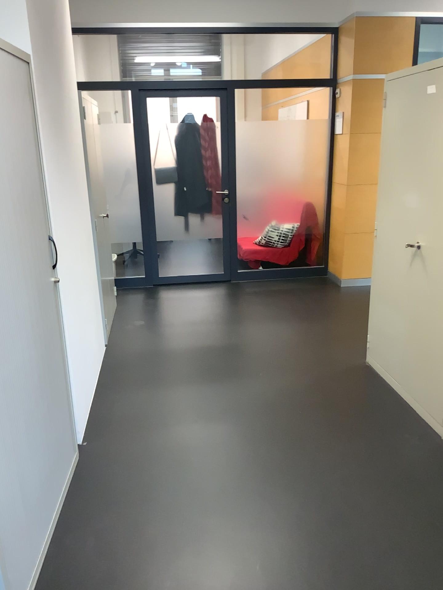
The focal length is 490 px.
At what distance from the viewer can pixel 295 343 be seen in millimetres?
3855

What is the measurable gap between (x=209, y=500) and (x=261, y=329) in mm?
2096

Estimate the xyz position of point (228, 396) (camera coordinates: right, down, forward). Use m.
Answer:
(0.05, 0.68, 3.09)

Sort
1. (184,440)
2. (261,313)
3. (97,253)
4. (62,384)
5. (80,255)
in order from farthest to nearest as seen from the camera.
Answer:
(261,313) > (97,253) > (80,255) > (184,440) > (62,384)

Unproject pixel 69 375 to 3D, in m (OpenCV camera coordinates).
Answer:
(-0.79, 0.46, 2.56)

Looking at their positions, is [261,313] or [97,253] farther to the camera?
[261,313]

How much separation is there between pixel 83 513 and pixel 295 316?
9.02 ft

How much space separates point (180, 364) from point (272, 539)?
1.74 meters

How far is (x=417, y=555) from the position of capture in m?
1.86

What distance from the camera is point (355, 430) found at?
8.73 ft

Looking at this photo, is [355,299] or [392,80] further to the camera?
[355,299]

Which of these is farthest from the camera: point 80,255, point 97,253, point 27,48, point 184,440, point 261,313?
point 261,313

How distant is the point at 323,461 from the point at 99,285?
209cm

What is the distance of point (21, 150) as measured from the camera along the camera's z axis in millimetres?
1776

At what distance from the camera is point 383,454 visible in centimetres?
246

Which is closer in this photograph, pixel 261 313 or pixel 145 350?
pixel 145 350

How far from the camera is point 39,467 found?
73.8 inches

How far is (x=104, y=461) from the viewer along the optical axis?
2.47 meters

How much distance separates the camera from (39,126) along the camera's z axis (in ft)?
6.93

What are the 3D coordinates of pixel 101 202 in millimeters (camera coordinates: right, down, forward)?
(-981, -707, 4039)

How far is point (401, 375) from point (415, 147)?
1.33 metres

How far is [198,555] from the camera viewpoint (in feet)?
6.19

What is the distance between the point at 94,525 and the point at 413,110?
2593 mm
